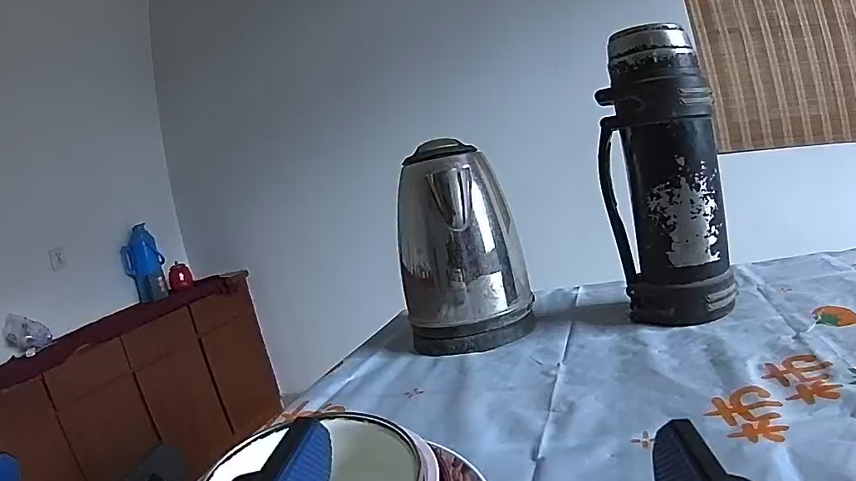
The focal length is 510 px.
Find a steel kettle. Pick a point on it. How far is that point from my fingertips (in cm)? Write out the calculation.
Where the fingertips would meet: pixel (493, 428), depth ≈ 12.9 cm
Steel kettle: pixel (463, 265), depth ≈ 59.1 cm
Forward = object depth - fingertip depth = 59.1 - 12.9 = 46.2 cm
Right of the fingertips ≈ -3.1 cm
Down from the fingertips ≈ -6.3 cm
Straight-line distance = sqrt(forward^2 + right^2 + down^2) = sqrt(46.2^2 + (-3.1)^2 + (-6.3)^2) = 46.7 cm
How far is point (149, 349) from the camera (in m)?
1.714
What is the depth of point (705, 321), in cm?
52.9
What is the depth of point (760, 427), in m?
0.314
